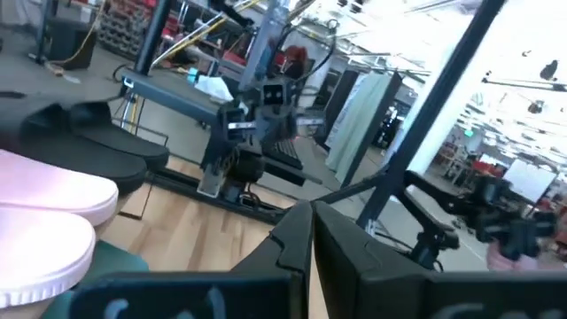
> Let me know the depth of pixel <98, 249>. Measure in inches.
17.8 inches
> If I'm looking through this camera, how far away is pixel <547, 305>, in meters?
0.036 meters
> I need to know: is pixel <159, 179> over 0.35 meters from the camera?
yes
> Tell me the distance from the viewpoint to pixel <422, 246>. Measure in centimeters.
85.6 centimeters
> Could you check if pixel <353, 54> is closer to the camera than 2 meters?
no
